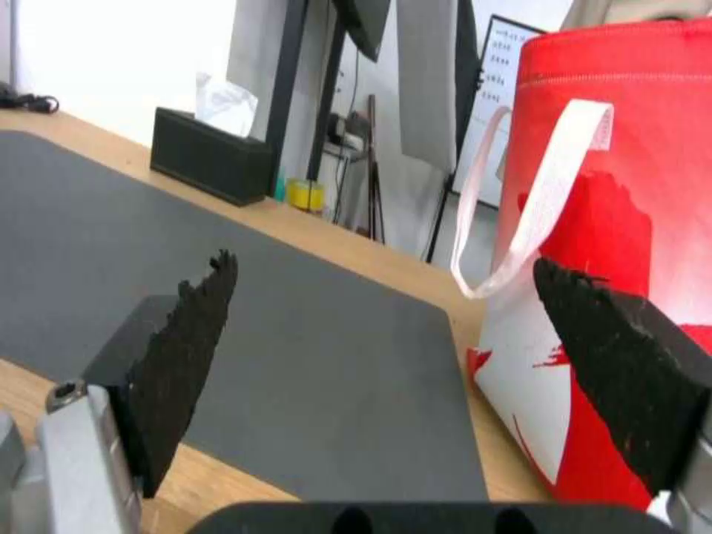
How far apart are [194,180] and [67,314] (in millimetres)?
483

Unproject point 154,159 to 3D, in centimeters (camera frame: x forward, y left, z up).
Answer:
(77.8, 44.2, 17.8)

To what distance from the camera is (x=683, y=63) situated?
207 mm

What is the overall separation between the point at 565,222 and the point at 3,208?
1.876 ft

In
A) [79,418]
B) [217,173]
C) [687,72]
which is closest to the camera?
[79,418]

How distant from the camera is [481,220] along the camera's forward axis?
113.60 inches

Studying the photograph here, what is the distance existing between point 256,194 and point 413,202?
228.6 cm

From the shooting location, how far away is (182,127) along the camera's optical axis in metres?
0.739

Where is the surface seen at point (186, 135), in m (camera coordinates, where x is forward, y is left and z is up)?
(0.739, 0.354, 0.207)

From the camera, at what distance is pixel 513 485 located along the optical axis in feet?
1.121

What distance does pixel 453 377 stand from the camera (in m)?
0.472

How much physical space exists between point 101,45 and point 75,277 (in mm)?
734

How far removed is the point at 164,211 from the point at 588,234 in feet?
1.829

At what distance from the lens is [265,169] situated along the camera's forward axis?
84.6 cm

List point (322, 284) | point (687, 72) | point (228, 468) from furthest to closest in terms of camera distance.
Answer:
point (322, 284) > point (228, 468) > point (687, 72)

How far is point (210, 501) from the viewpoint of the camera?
9.42 inches

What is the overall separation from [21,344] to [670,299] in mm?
466

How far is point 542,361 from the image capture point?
11.61 inches

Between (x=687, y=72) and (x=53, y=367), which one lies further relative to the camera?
(x=53, y=367)

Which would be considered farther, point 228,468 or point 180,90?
point 180,90

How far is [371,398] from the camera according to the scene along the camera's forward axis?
1.258 feet

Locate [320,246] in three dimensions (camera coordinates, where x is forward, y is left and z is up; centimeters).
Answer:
(67.2, 7.0, 3.0)

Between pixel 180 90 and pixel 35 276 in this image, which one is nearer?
pixel 35 276
